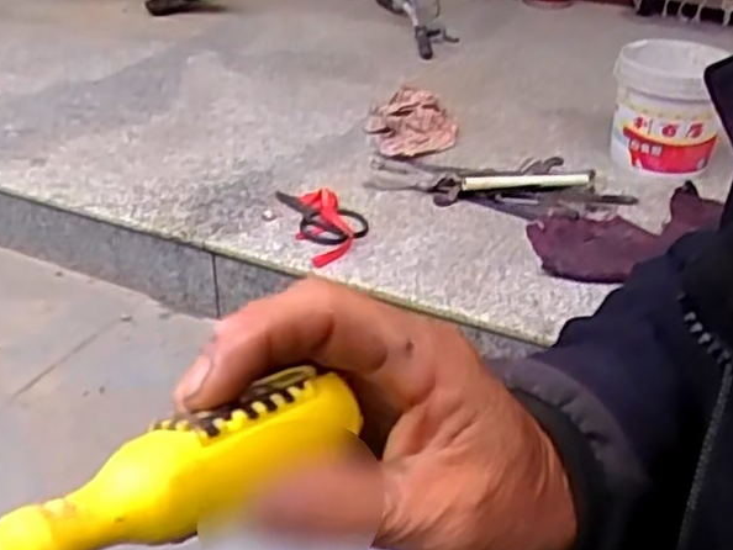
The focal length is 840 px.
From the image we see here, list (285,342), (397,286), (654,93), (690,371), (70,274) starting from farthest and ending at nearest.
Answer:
1. (70,274)
2. (654,93)
3. (397,286)
4. (690,371)
5. (285,342)

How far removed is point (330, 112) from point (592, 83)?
506mm

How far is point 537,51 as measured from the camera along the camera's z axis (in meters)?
1.833

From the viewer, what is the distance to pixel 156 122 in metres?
1.581

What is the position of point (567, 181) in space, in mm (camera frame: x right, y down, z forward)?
(318, -148, 1328)

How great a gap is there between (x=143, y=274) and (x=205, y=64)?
667 mm

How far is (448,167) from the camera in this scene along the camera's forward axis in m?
1.387

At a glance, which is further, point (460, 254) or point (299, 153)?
point (299, 153)

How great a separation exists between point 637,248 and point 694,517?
36.55 inches

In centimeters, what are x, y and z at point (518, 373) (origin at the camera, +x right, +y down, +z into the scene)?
(5.2, 3.3, 28.4)

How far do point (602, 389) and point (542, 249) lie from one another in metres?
0.884

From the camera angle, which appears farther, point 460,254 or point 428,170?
point 428,170

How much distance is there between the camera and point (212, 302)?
4.335 ft

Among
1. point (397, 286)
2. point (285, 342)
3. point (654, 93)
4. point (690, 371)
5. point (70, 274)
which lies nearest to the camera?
point (285, 342)

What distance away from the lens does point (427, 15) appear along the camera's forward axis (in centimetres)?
192.0

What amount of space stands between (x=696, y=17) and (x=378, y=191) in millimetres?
1023

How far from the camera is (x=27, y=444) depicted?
110.5 centimetres

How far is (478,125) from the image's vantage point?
4.958 feet

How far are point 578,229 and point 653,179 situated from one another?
0.198 meters

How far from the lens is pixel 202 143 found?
150.1 centimetres

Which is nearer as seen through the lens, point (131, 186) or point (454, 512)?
point (454, 512)

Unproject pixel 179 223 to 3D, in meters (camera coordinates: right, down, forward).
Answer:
(-0.284, -0.078, 1.280)

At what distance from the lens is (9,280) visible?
1.416m
